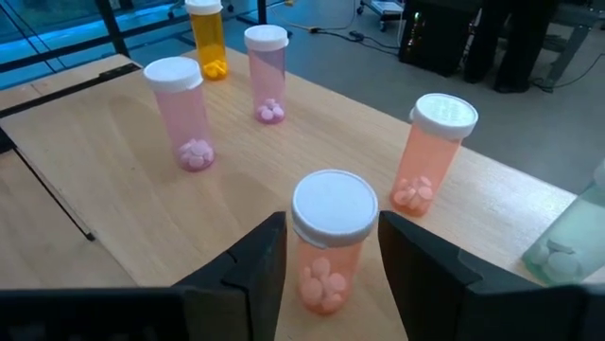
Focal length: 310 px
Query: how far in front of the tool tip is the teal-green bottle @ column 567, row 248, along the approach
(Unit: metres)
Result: Around 0.015 m.
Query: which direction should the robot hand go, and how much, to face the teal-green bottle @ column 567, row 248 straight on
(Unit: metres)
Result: 0.102 m right / 0.022 m down.
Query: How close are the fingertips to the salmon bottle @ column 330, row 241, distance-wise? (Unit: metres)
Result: Around 0.022 m.
